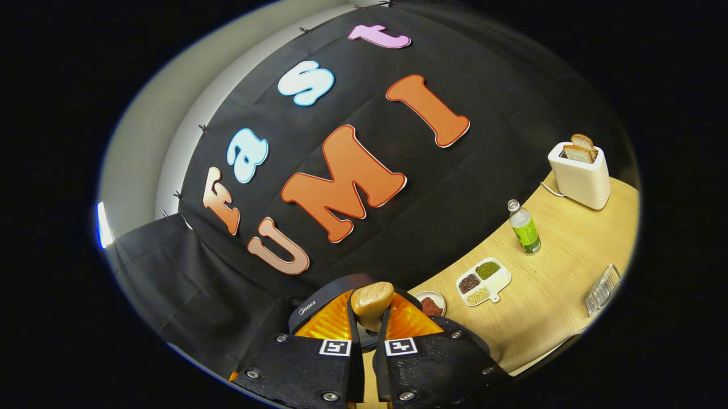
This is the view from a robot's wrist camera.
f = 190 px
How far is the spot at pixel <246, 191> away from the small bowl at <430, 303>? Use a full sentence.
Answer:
Taking depth into account, the spot at pixel <246, 191> and the small bowl at <430, 303> are 88.9 centimetres apart.
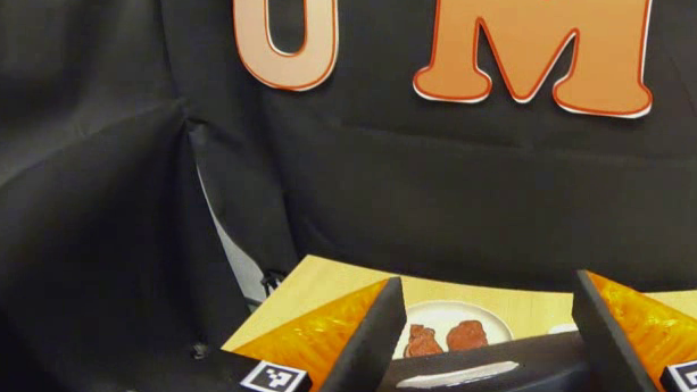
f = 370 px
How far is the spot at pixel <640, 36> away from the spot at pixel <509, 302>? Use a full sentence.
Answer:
Taking depth into account, the spot at pixel <640, 36> and the spot at pixel <509, 302> are 56.1 centimetres apart.
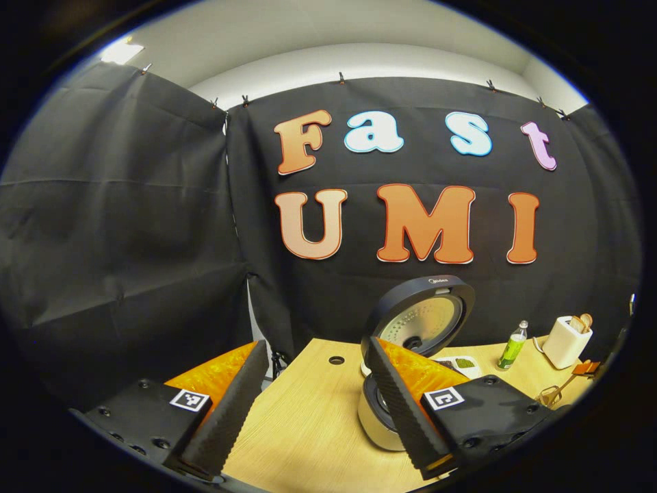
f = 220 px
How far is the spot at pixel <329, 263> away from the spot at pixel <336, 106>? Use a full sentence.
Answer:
Taking depth into account, the spot at pixel <329, 263> and the spot at pixel <336, 106> are 80.7 centimetres apart.
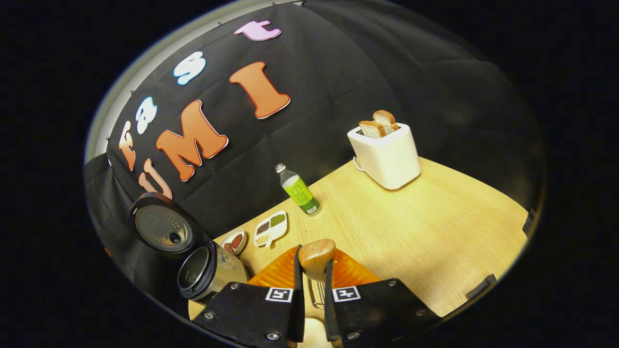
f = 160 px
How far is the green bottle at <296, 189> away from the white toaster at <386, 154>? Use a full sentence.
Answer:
Taking depth into account, the green bottle at <296, 189> and the white toaster at <386, 154> are 26.2 centimetres apart.
